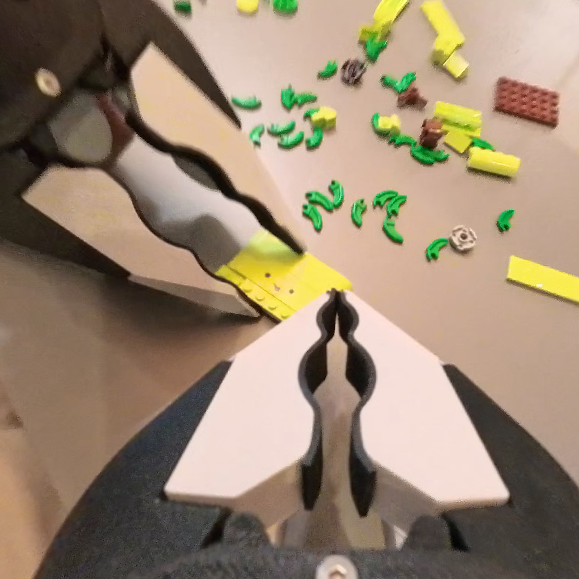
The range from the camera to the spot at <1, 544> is 0.192 metres.
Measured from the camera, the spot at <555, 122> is 0.257 metres away.
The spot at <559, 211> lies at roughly 0.229 metres from the camera.
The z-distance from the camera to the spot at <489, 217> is 0.227 metres.
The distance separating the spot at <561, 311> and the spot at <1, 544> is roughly 0.327 metres.
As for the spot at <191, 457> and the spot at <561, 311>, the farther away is the spot at <561, 311>.
